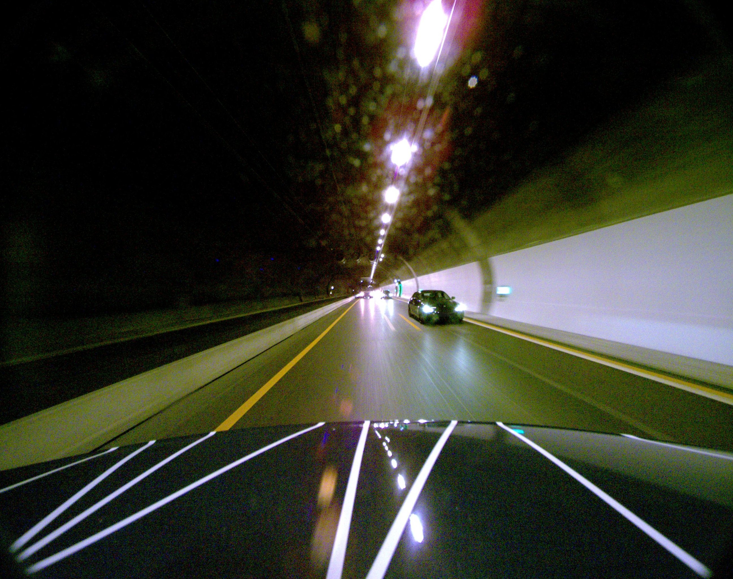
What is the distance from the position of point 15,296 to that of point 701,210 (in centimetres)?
1682

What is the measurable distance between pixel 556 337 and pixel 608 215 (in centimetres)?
377

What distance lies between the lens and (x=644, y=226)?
579 centimetres

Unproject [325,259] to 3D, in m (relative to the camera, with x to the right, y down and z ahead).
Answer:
(-6.91, -5.29, 41.58)

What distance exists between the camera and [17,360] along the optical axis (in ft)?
22.0

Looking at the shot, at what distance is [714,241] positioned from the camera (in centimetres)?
474

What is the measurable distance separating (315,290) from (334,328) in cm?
3865

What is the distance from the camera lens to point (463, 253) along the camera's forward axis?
15.8 m

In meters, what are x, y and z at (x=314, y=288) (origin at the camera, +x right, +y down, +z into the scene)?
(-10.05, -0.70, 48.84)

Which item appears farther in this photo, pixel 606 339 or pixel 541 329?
pixel 541 329

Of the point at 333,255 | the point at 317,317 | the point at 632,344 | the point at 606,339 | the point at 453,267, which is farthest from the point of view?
the point at 333,255

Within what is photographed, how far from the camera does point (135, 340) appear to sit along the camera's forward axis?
377 inches

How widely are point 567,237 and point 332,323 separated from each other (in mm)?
9973

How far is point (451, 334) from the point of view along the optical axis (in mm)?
9404

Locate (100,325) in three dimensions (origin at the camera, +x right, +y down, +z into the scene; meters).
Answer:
(-10.07, 1.26, 9.70)

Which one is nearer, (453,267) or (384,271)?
(453,267)

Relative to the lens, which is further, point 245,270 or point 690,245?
point 245,270

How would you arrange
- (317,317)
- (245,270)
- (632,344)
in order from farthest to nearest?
1. (245,270)
2. (317,317)
3. (632,344)

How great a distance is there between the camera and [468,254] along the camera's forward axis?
605 inches

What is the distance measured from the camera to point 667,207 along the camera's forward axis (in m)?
5.26

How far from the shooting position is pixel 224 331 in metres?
11.4

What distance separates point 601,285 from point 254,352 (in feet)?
30.9

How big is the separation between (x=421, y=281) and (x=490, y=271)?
698 inches
